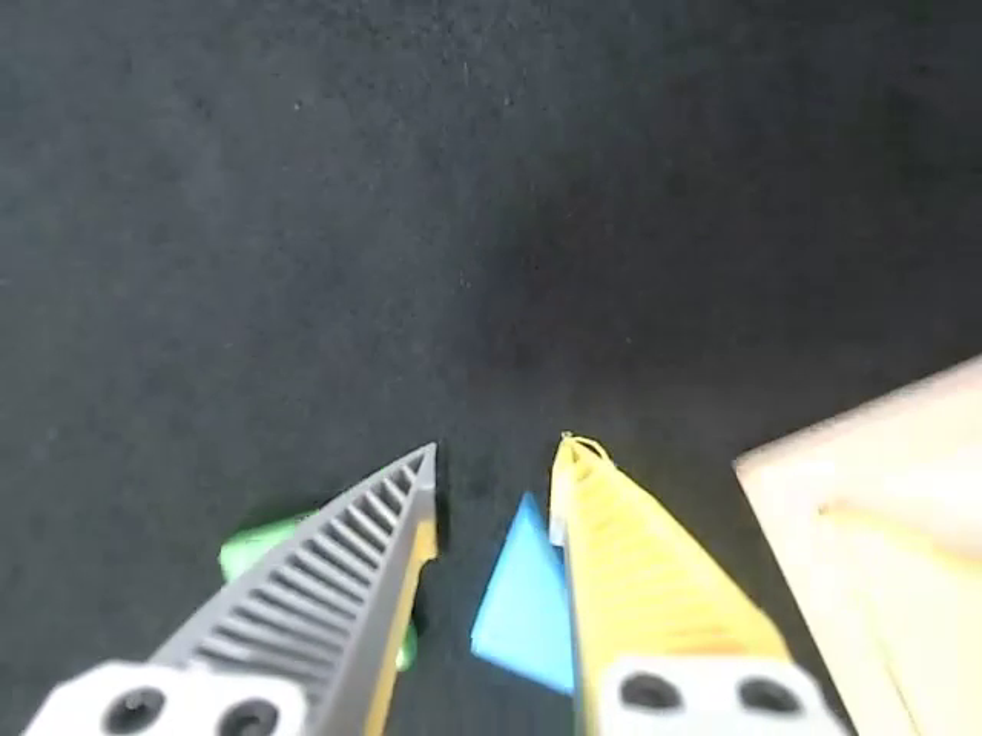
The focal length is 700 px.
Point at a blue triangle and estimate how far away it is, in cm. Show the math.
Position in the image: (523, 632)
Edge pixels: (522, 499), (522, 675)
Apparent size = 675 - 499 = 176 px
Actual size ~ 3.6 cm
Distance = focal length * actual size / apparent size = 700 * 3.6 / 176 = 14.3 cm
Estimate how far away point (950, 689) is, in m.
0.130
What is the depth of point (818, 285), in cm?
12.7
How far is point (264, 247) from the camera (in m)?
0.143
